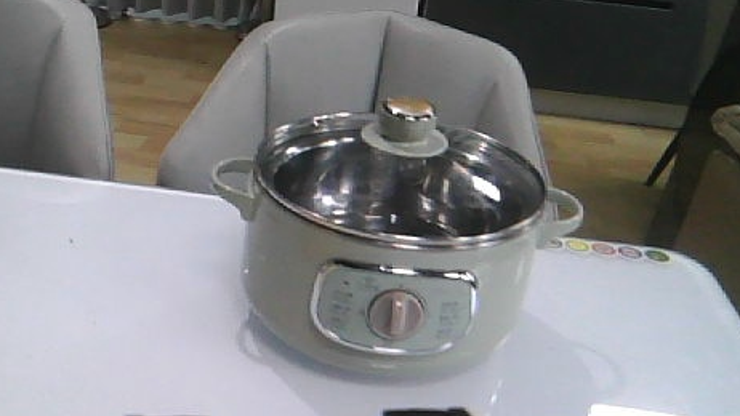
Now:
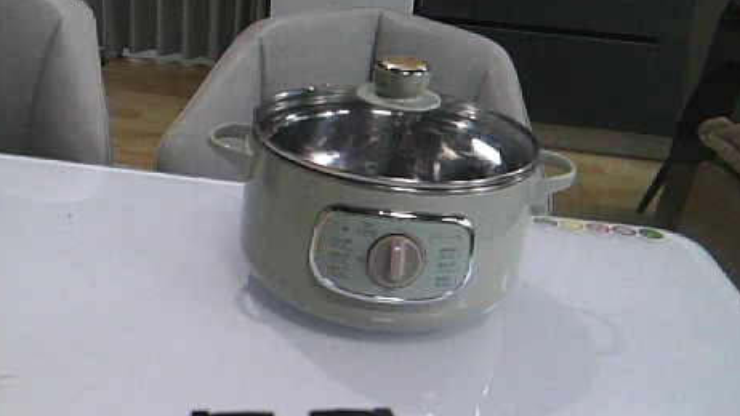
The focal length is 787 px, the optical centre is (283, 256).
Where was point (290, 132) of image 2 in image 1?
[292, 173]
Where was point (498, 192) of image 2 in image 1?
[503, 245]
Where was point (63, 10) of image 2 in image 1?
[63, 15]
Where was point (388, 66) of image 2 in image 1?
[393, 110]
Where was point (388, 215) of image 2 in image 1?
[389, 271]
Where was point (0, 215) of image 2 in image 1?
[2, 239]
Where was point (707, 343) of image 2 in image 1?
[708, 383]
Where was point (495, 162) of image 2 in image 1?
[502, 203]
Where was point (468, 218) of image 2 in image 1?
[471, 272]
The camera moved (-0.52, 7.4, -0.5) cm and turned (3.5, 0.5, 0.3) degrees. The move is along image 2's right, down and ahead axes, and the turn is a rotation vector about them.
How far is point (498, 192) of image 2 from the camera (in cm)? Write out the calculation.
Match in image 1: (503, 245)
Lens distortion: small
Without the rotation = (503, 245) rotated by (-3.5, -0.5, -0.3) degrees = (496, 292)
Shift in y = 292 - 192 = 100 px
Pixels from centre = 292 - 256 = 36 px
Depth = (focal length × move down - pixels from centre × move ahead) / shift = (787 × 7.4 - 36 × (-0.5)) / 100 = (5823.8 - (-18)) / 100 = 5841.8 / 100 = 58.4 cm
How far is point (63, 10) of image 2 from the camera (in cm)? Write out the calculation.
Match in image 1: (63, 15)
Lens distortion: small
Without the rotation = (63, 15) rotated by (-3.5, -0.5, -0.3) degrees = (58, 67)
Shift in y = 67 - 10 = 57 px
Pixels from centre = 67 - 256 = -189 px
Depth = (focal length × move down - pixels from centre × move ahead) / shift = (787 × 7.4 - (-189) × (-0.5)) / 57 = (5823.8 - 94.5) / 57 = 5729.3 / 57 = 100.5 cm
